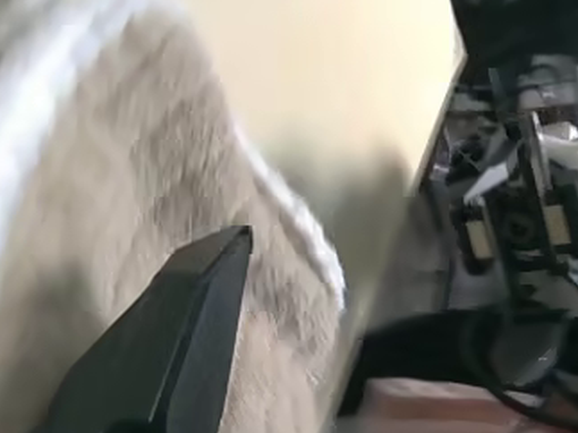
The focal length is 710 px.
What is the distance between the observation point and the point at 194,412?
0.095 metres

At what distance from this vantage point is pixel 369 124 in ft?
1.299

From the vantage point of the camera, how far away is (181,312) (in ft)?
0.312

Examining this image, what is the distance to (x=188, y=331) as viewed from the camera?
0.092 metres

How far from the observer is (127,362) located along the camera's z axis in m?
0.087
